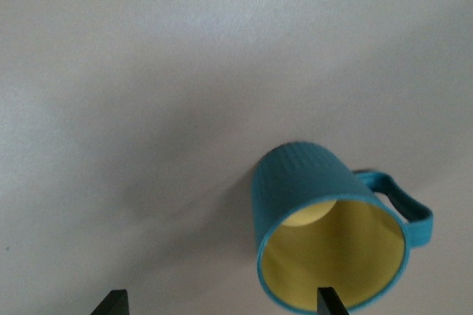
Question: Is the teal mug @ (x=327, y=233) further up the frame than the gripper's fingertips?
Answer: yes

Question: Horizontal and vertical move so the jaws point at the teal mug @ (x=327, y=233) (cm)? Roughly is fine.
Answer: right 8 / up 0

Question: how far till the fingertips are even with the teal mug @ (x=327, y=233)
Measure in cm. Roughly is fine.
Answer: 9

